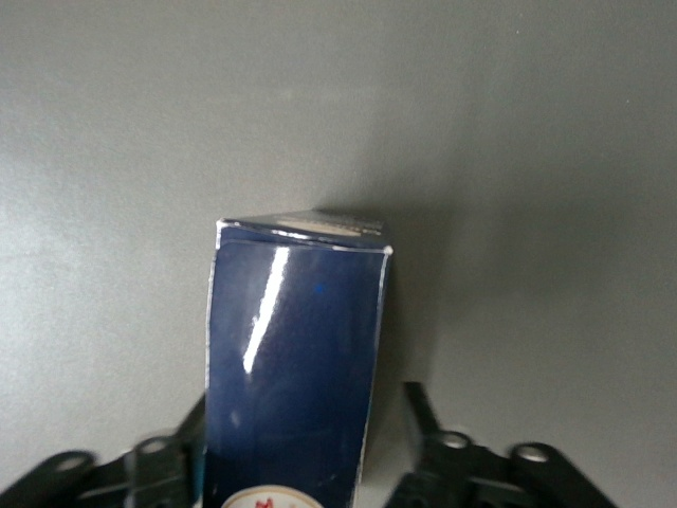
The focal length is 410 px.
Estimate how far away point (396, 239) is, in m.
0.213
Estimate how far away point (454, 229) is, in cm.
21.0
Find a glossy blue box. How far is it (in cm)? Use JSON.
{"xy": [299, 277], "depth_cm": 8.7}
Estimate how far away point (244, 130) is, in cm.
21.1
